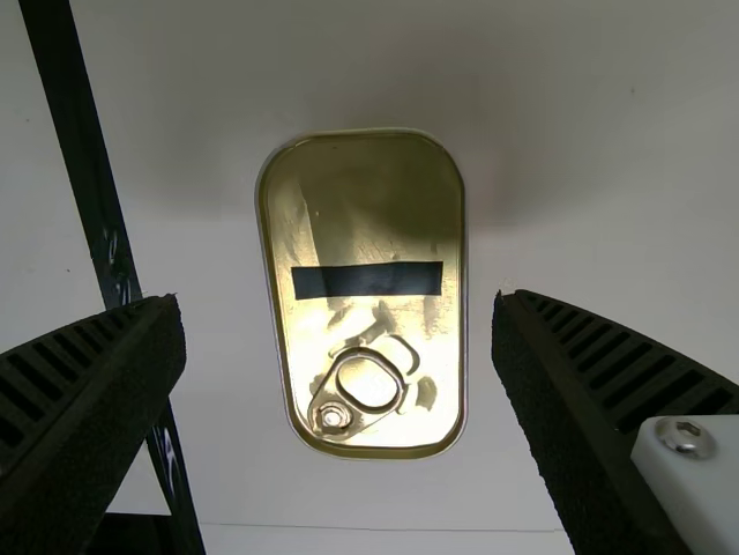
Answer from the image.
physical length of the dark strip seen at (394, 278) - 4 cm
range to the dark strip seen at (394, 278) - 13 cm
